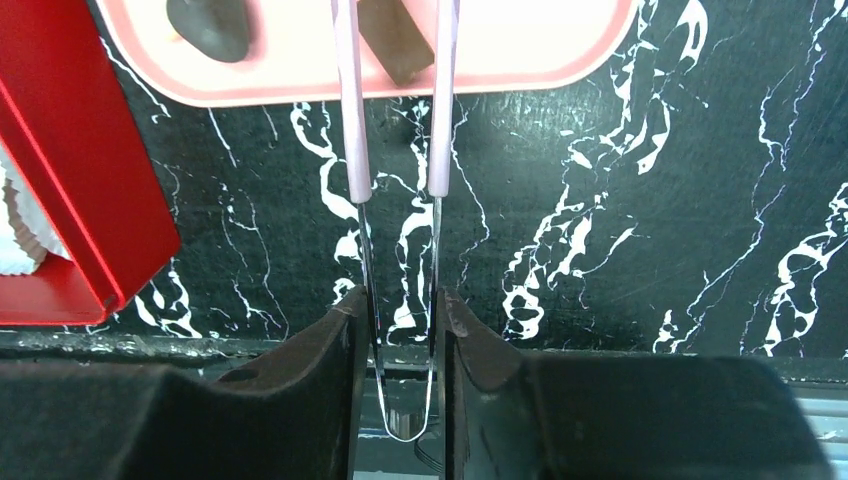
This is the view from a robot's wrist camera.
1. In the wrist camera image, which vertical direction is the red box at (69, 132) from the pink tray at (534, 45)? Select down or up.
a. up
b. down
b
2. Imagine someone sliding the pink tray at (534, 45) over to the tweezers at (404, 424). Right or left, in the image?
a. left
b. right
a
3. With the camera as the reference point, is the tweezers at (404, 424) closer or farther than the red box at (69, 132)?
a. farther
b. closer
a
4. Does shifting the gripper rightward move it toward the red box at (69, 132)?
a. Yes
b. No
b
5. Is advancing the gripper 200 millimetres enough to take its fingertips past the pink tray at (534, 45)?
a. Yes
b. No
a
